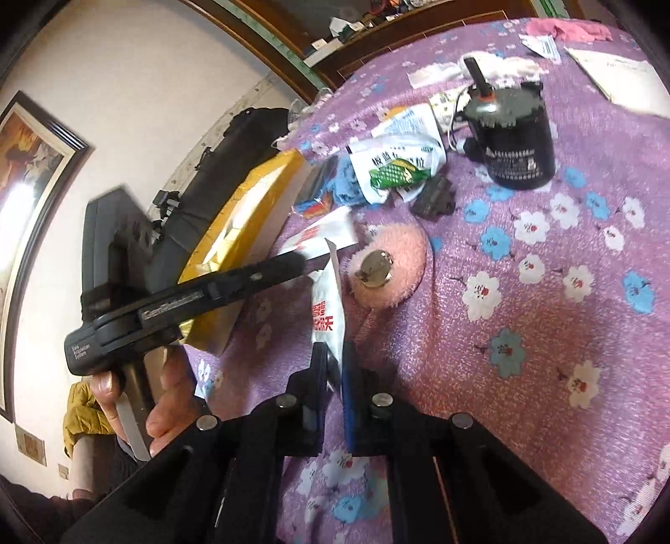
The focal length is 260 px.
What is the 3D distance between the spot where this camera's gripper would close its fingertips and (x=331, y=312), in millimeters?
21

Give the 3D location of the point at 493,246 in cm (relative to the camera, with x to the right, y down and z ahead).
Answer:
(9.5, -2.1, 13.2)

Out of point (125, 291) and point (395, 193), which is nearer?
point (125, 291)

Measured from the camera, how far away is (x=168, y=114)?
1.076m

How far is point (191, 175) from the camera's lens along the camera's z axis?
125.8 centimetres

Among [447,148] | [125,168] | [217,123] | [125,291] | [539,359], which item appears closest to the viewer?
[539,359]

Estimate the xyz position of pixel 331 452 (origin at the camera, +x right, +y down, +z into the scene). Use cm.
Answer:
(-0.1, 10.2, 12.9)

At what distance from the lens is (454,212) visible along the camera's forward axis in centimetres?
15.7

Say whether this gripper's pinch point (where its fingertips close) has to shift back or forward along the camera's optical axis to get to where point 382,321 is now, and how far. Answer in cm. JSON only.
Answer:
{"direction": "forward", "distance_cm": 2.9}

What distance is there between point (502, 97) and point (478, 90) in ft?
0.056

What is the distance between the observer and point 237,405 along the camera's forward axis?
205 mm

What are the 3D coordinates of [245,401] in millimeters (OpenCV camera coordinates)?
(-79, 106, 202)

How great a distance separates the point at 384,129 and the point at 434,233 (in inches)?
5.31

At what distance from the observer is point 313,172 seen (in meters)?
0.292

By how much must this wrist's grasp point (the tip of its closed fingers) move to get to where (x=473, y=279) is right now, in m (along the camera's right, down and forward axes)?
(0.078, -0.038, 0.002)

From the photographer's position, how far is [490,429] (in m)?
0.088

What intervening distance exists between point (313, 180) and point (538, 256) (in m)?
0.241

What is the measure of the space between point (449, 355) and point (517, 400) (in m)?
0.045

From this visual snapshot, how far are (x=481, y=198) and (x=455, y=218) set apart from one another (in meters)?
0.025

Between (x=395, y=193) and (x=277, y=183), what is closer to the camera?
(x=395, y=193)

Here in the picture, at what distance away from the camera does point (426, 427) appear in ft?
0.210

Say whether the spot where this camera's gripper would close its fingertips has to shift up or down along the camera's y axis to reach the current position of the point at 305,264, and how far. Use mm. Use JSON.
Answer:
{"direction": "up", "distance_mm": 49}

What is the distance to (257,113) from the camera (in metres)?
1.241

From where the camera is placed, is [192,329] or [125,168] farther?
[125,168]

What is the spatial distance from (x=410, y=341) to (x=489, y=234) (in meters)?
0.082

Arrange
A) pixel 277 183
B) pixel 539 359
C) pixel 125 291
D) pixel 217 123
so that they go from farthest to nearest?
pixel 217 123 > pixel 277 183 > pixel 125 291 > pixel 539 359

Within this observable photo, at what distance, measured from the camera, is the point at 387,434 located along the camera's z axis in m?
0.068
